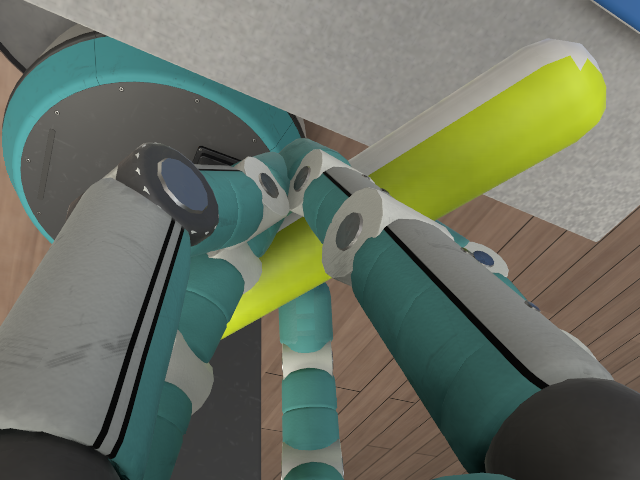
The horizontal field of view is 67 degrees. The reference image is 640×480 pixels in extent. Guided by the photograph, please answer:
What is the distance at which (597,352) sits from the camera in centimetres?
196.5

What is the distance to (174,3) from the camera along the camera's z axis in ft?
0.95

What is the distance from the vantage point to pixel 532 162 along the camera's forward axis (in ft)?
0.41

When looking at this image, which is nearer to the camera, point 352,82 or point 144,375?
point 144,375

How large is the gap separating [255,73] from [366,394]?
1880 millimetres

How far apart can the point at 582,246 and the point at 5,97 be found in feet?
5.33

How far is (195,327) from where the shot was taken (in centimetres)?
11.0

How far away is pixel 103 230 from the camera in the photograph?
0.208ft

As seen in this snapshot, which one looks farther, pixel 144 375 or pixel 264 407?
pixel 264 407

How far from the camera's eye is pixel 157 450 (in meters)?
0.09

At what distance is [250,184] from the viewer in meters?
0.10

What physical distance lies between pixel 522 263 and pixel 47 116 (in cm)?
136.9

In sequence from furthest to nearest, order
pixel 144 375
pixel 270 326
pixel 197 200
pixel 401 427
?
pixel 401 427
pixel 270 326
pixel 197 200
pixel 144 375

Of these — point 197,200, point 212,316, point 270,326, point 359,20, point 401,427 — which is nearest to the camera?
point 197,200

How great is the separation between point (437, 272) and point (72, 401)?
0.147 ft

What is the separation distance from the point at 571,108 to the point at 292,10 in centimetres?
22.6

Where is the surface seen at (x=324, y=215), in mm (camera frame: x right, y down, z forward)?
(1, -5, 97)

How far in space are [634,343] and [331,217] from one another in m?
2.27

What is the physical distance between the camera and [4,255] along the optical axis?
1.36 metres

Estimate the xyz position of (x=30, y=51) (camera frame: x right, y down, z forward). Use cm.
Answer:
(-59.7, -38.9, 100.5)

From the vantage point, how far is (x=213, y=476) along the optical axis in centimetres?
49.6

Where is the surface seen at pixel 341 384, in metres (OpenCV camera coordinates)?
(0.086, 0.581, 1.959)
